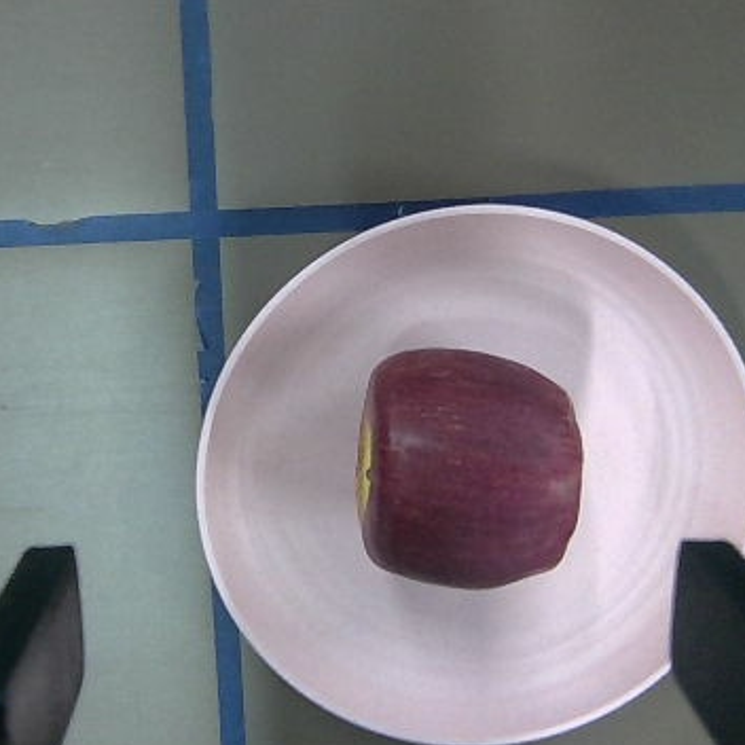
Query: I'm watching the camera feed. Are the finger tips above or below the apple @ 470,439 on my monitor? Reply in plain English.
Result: The finger tips appear below the apple @ 470,439 in the photo.
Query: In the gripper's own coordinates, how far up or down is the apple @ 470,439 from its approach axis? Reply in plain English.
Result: You'd move 20 mm down.
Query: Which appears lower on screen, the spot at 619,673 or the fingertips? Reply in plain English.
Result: The spot at 619,673 is lower in the frame.
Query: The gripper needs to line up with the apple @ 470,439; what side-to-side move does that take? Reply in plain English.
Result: Roughly 35 mm right.
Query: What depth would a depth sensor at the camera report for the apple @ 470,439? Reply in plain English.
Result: Estimated at 290 mm.
